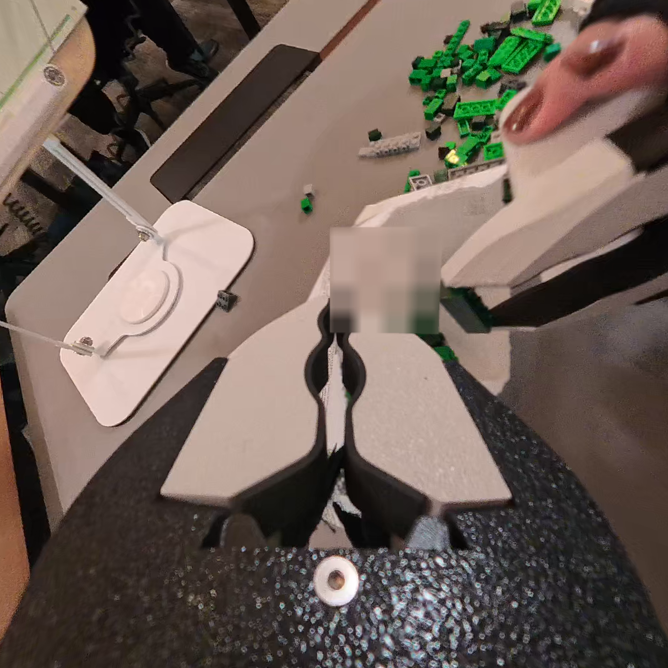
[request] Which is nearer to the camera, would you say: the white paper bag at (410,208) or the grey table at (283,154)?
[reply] It looks like the white paper bag is nearer.
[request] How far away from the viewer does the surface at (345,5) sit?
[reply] Roughly 0.454 m.
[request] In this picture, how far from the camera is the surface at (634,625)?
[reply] 0.050 m.
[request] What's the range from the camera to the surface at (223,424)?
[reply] Depth: 0.078 m.
